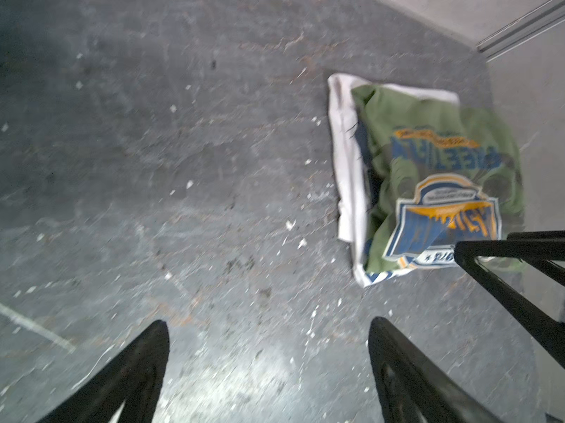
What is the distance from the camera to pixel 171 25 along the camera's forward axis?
0.750 ft

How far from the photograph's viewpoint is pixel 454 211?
26.9 cm

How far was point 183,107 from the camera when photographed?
0.225 metres

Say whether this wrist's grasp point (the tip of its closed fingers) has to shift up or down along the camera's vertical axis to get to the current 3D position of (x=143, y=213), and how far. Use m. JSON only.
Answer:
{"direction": "up", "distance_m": 0.047}

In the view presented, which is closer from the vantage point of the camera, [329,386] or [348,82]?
[329,386]

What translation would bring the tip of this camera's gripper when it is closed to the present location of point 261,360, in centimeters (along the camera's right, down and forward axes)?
(-1.5, 8.7, 13.8)

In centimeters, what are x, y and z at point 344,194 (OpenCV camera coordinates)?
(7.7, -2.1, 30.4)

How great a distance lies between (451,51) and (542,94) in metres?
0.188

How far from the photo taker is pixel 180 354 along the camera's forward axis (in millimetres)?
202

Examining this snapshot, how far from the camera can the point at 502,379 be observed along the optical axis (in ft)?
1.368

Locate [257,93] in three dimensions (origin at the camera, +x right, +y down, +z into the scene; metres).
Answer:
(-0.029, -0.127, 0.266)

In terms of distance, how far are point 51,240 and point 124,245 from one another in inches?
1.87

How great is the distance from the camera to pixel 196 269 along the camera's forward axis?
0.215 meters

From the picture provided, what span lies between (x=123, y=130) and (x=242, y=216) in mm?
129

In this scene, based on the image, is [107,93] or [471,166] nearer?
[107,93]

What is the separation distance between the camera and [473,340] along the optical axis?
0.394 m

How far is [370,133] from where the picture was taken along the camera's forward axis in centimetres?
27.9

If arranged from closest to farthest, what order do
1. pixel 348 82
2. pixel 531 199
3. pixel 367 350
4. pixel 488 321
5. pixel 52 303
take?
pixel 52 303
pixel 367 350
pixel 348 82
pixel 488 321
pixel 531 199

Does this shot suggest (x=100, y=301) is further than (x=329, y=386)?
No

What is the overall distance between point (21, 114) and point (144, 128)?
8.4 cm

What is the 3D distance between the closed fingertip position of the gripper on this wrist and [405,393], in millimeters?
48

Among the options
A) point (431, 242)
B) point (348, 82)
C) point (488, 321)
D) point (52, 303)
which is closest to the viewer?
point (52, 303)

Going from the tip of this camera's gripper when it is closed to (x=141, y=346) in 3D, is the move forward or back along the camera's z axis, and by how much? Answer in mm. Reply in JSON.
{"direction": "back", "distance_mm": 20}

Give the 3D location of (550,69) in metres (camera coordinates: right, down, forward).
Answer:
(0.505, -0.251, 0.468)

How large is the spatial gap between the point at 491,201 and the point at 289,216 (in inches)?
9.52

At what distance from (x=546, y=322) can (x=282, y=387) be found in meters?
0.206

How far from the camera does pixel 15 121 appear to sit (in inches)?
6.52
